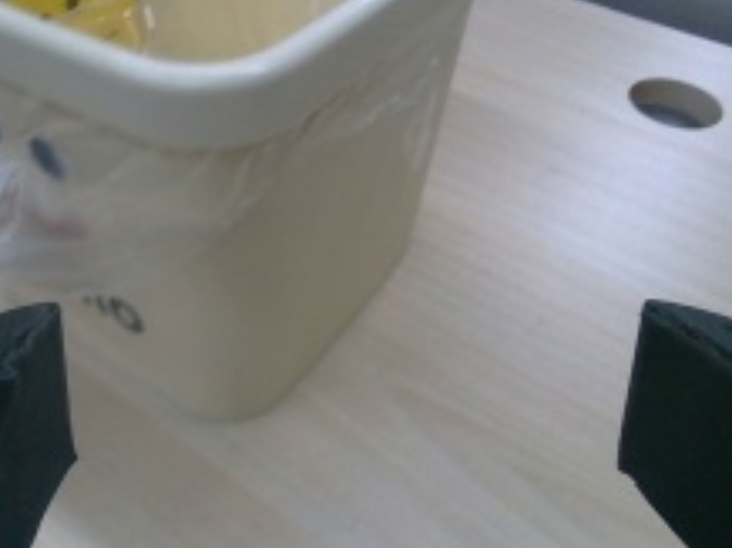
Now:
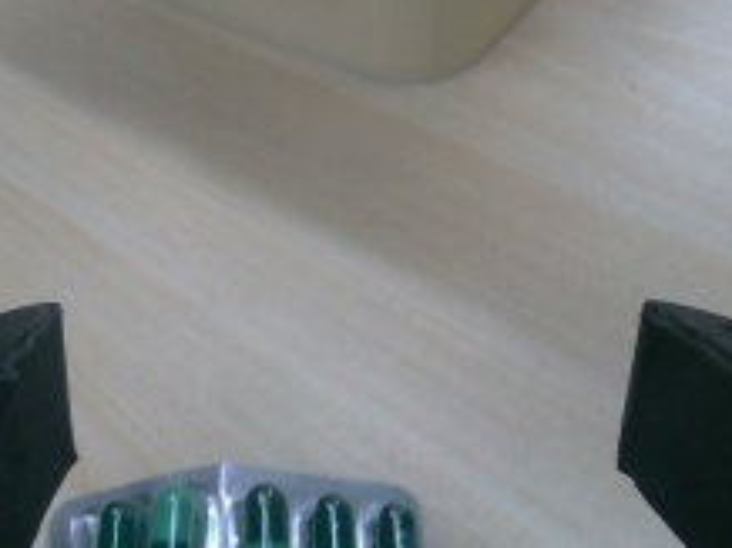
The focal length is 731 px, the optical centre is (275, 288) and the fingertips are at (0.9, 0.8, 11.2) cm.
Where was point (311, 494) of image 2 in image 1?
out of view
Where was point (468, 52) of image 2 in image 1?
[269, 395]
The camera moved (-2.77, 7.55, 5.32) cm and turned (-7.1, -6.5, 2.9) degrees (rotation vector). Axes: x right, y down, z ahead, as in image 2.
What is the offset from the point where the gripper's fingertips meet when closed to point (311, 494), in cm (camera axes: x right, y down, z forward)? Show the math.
In image 1: out of view, so can't triangulate
Depth ≈ 13.0 cm
Right of the camera = (x - centre x) × depth / focal length = (311 - 275) × 13.0 / 731 = 0.6 cm
Down from the camera = (y - centre y) × depth / focal length = (494 - 288) × 13.0 / 731 = 3.7 cm
Offset = (right, down, depth) - fingertips = (0.6, 3.7, 13.0) - (0.9, 0.8, 11.2) = (-0.3, 2.9, 1.8) cm
Is that point where the fingertips would close? no
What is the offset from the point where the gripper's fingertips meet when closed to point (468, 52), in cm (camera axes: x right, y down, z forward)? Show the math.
In image 1: (269, 395)
Lens distortion: small
Without the rotation = (269, 395) rotated by (7.1, 6.5, -2.9) degrees = (355, 302)
Parallax in y = 302 - 52 = 250 px
Pixels from centre = 302 - 288 = 14 px
Depth = (focal length × move down - pixels from centre × move ahead) / parallax = (731 × 7.55 - 14 × 5.32) / 250 = (5519.05 - 74.48) / 250 = 5444.57 / 250 = 21.8 cm
Right of the camera = (x - centre x) × depth / focal length = (468 - 275) × 21.8 / 731 = 5.8 cm
Down from the camera = (y - centre y) × depth / focal length = (52 - 288) × 21.8 / 731 = -7.0 cm
Offset = (right, down, depth) - fingertips = (5.8, -7.0, 21.8) - (0.9, 0.8, 11.2) = (4.9, -7.8, 10.6) cm
Is that point where the fingertips would close? no
